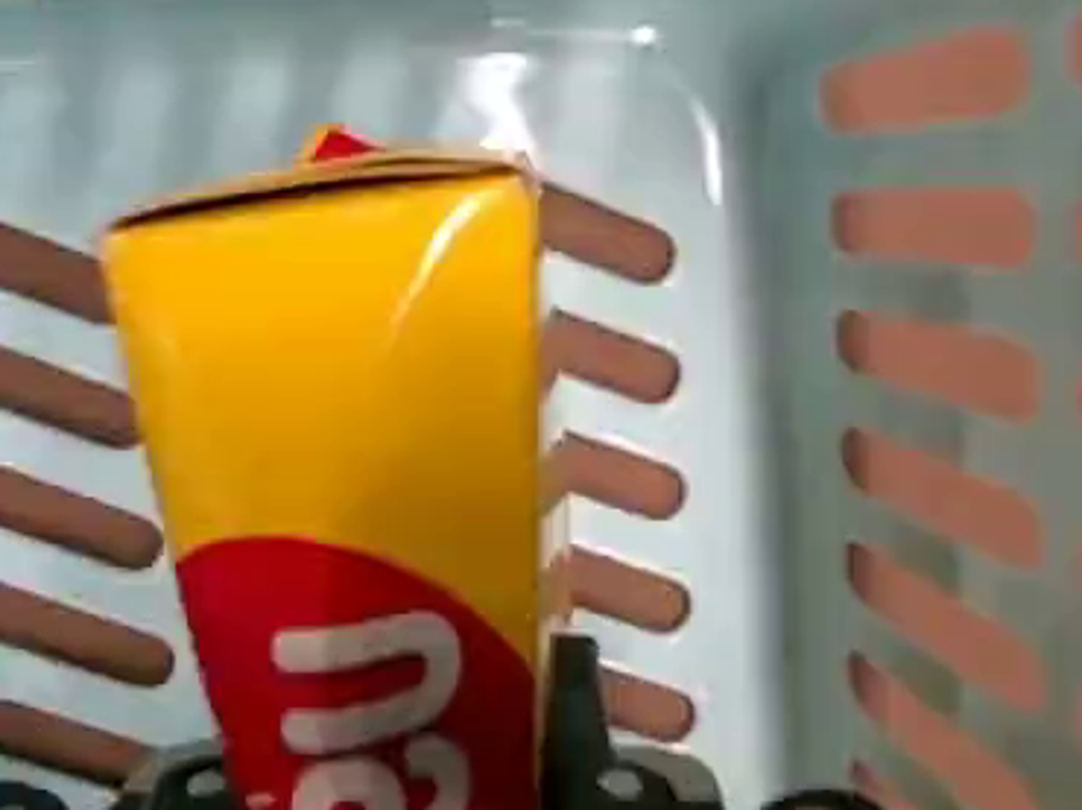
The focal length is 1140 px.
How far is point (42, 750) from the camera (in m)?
0.200
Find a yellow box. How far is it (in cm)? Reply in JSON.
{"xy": [323, 317], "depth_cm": 8.6}
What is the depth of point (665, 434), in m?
0.208
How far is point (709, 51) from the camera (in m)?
0.196
